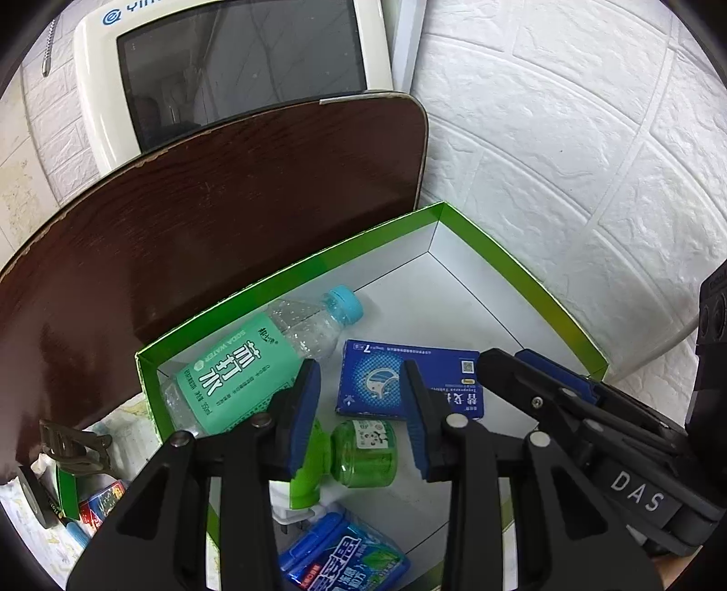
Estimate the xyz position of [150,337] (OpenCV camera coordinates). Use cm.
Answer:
(-13.9, 2.6, 14.0)

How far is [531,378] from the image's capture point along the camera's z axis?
0.10 metres

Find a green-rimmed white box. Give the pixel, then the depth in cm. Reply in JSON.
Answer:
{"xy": [523, 272], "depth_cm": 19.4}

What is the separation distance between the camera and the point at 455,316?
0.24 m

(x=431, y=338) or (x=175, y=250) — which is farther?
(x=431, y=338)

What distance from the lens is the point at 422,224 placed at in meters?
0.23

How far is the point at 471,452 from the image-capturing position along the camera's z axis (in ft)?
0.20

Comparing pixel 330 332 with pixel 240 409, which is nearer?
pixel 240 409

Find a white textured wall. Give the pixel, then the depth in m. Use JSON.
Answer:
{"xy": [568, 136], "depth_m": 0.115}

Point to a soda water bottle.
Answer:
[241, 368]

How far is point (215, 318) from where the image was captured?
159 mm

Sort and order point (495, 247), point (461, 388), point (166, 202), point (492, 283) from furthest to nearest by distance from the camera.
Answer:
point (492, 283), point (495, 247), point (461, 388), point (166, 202)

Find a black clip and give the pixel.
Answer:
(73, 445)

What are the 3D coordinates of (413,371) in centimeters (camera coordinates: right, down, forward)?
(1.9, 2.9, 10.6)

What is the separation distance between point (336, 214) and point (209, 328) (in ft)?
0.37

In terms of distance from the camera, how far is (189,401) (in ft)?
0.43

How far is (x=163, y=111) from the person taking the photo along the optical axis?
95 mm

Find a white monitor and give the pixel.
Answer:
[236, 68]

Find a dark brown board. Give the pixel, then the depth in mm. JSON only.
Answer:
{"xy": [205, 218], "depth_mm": 121}

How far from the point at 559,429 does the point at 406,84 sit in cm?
23.8

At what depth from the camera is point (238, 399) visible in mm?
138

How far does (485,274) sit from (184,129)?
0.25m

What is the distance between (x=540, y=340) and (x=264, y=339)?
0.713ft
